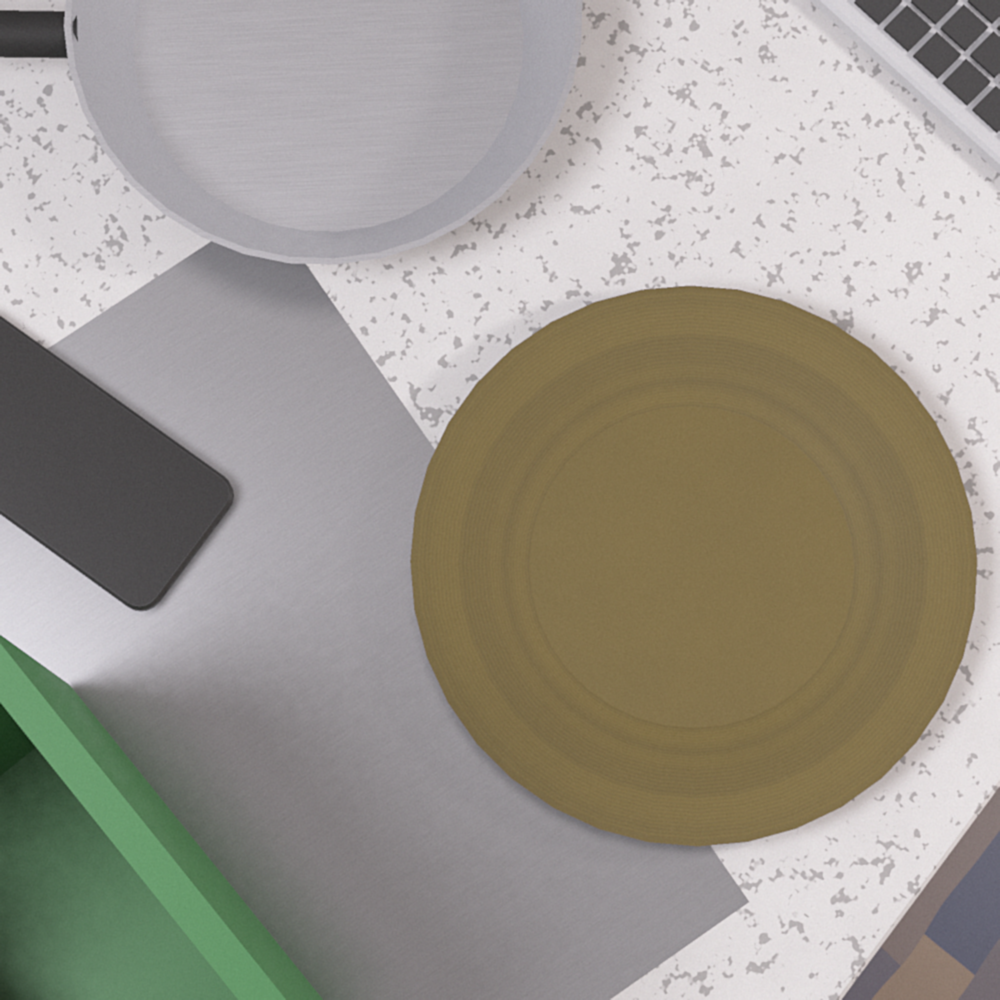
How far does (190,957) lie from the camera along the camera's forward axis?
126.4 centimetres

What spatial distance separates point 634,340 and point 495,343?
66 mm

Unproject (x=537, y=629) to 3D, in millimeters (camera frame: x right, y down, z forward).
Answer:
(17, 59, 1288)

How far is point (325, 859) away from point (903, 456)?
323 mm

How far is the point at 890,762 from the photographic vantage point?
1264 mm

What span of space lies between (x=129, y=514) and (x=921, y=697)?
0.372m

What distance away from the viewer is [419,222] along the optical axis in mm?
1303

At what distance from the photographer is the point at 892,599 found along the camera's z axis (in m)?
1.286

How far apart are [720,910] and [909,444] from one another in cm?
23.1

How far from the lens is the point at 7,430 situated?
130.0 centimetres

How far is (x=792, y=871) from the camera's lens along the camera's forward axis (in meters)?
1.274

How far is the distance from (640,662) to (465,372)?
0.159m

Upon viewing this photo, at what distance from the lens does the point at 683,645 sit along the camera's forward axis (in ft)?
4.224

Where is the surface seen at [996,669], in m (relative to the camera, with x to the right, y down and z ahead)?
(0.228, 0.078, 1.290)

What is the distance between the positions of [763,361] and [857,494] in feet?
0.248

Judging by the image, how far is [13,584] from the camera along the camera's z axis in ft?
4.252

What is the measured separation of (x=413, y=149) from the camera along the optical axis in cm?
132.8

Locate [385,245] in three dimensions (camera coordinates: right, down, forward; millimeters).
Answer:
(-52, -117, 1285)
